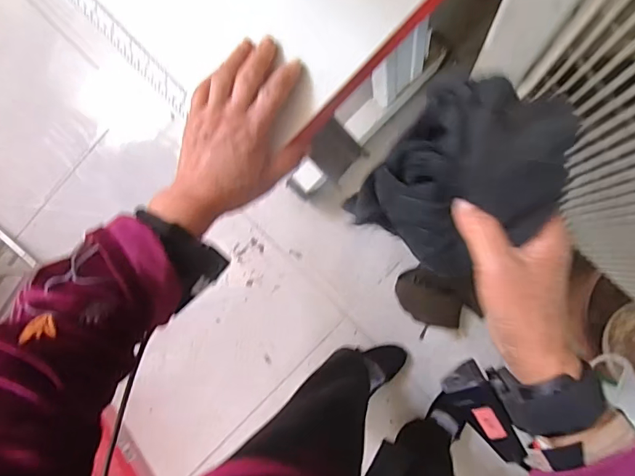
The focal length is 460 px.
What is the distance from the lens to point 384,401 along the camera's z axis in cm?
109.9

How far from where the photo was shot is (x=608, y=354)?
84.9 centimetres

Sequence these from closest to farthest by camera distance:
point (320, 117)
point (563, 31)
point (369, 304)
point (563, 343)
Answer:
point (563, 343), point (563, 31), point (320, 117), point (369, 304)

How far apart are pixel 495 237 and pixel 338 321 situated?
2.976ft

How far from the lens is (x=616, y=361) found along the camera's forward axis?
833mm

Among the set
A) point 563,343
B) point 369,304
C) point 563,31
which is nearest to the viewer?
point 563,343

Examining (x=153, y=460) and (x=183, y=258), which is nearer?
(x=183, y=258)

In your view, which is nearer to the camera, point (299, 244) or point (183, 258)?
point (183, 258)

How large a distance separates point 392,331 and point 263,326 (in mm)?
327

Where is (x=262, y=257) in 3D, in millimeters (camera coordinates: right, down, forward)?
(-142, 52, 1195)

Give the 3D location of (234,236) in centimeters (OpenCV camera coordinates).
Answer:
(-21.3, -0.3, 120.0)

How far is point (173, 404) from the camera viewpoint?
3.964ft

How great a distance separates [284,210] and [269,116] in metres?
0.80

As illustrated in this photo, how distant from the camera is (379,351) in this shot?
3.720ft

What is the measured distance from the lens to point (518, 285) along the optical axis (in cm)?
27.0

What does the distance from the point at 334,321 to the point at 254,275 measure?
23.8 centimetres

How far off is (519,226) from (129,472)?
1.22 meters

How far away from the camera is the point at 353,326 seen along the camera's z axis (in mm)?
1150

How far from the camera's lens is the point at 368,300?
1144mm

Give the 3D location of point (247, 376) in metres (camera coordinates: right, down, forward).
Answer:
(-0.181, 0.358, 1.183)

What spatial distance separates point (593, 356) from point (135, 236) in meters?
0.87

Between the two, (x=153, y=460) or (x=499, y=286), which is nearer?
(x=499, y=286)

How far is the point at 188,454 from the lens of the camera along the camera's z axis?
1.18 m
